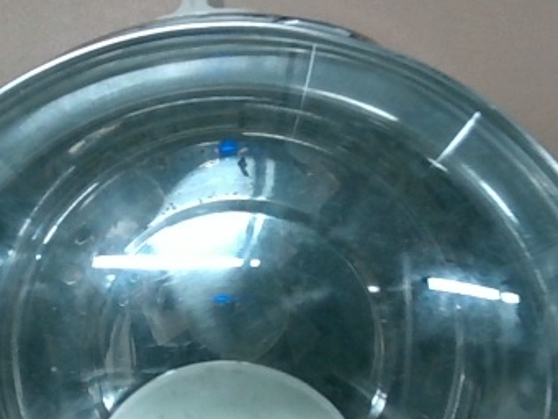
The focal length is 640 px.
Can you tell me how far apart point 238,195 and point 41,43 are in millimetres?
172

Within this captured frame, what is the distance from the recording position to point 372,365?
188 mm

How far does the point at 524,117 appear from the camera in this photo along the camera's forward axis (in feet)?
1.029

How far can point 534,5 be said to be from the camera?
0.311 m

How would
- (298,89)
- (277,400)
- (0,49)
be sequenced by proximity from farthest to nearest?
1. (0,49)
2. (298,89)
3. (277,400)

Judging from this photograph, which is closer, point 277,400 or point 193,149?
point 277,400

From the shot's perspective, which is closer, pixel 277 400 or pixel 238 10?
pixel 277 400

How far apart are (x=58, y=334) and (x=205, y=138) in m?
0.073

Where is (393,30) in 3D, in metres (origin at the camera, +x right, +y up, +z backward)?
(0.054, 0.085, -0.308)

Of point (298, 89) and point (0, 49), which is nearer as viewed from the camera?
point (298, 89)

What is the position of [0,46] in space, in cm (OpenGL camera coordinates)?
(-13.4, 7.8, -29.8)

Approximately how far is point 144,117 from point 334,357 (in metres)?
0.088

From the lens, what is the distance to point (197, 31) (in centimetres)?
16.4

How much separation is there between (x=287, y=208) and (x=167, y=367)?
57mm

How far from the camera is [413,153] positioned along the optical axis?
6.94 inches

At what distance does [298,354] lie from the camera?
0.607 feet

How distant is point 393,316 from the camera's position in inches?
7.40

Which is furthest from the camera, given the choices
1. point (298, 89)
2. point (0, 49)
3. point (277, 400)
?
point (0, 49)

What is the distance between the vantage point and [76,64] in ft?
0.535

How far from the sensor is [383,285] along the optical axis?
7.37 inches

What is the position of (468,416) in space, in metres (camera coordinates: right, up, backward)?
(0.055, -0.060, -0.187)

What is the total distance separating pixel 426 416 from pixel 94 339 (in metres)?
0.101

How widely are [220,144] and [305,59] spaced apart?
0.112 feet
